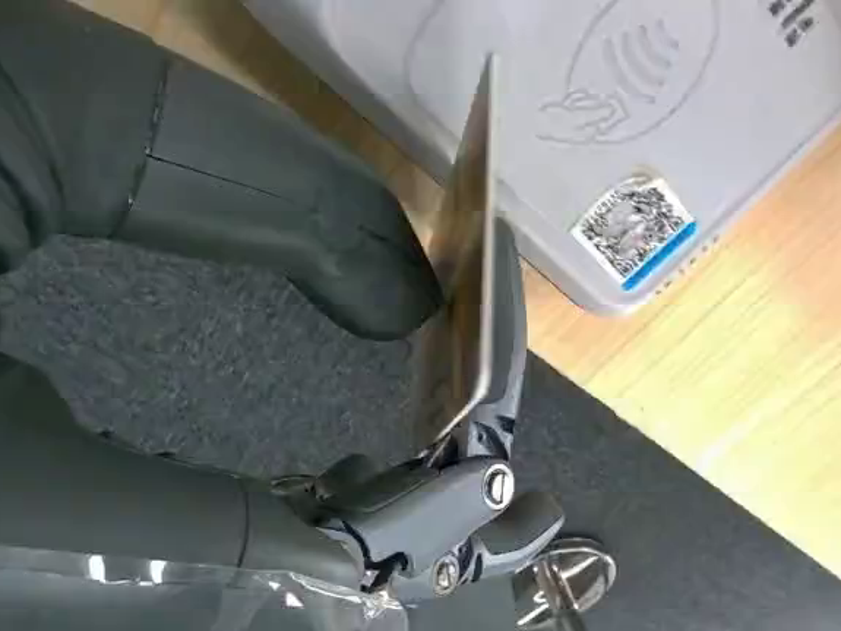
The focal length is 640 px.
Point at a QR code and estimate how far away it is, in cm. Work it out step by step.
Position in the image: (636, 218)
Edge pixels: (597, 253), (669, 190)
Apparent size = √((669 − 597)² + (253 − 190)²) = 96 px
Physical size ≈ 2.1 cm
Depth = focal length × physical size ÷ apparent size = 640 × 2.1 ÷ 96 = 14.0 cm
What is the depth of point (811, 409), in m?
0.245
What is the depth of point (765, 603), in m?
2.019
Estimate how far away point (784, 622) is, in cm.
212.6
